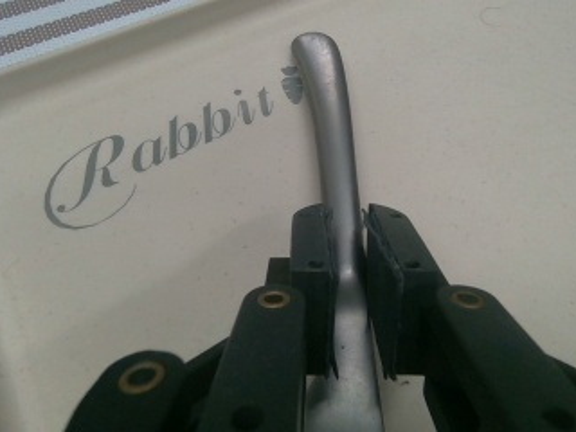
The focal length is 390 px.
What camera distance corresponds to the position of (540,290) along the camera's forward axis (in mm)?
114

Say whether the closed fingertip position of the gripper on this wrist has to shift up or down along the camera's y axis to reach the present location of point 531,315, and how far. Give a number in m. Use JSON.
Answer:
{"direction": "down", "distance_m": 0.022}

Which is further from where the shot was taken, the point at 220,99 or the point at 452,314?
the point at 220,99

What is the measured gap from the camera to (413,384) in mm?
86

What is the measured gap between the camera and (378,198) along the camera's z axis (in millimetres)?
128

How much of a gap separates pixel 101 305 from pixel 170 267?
0.83 inches

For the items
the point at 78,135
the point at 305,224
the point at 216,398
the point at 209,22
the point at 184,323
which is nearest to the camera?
the point at 216,398

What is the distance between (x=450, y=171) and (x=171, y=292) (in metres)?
0.100

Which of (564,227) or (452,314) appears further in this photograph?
(564,227)

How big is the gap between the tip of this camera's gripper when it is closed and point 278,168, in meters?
0.037

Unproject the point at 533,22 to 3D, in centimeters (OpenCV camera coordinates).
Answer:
(11.1, -8.7, 16.9)

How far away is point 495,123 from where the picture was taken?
0.143 metres

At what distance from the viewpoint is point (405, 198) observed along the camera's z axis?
0.422 feet

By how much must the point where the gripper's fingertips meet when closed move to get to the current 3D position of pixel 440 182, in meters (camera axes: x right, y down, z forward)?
(0.037, -0.019, 0.019)

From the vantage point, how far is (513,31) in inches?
6.55

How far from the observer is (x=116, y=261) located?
0.120 meters

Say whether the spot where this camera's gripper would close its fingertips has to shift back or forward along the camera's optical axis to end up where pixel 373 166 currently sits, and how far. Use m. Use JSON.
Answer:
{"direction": "forward", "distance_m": 0.022}

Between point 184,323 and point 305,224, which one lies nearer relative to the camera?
point 305,224

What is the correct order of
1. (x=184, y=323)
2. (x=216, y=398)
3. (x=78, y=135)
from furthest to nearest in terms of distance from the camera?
(x=78, y=135) → (x=184, y=323) → (x=216, y=398)

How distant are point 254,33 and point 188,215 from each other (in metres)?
0.088

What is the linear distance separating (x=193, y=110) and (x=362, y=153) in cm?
6.4

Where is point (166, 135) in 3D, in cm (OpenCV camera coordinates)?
(-4.3, -2.9, 14.1)

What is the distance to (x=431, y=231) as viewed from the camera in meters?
0.123

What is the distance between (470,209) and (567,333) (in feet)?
0.149

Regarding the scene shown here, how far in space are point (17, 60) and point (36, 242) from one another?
87mm

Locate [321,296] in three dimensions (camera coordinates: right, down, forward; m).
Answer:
(0.006, 0.015, 0.073)

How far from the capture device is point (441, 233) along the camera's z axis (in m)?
0.123
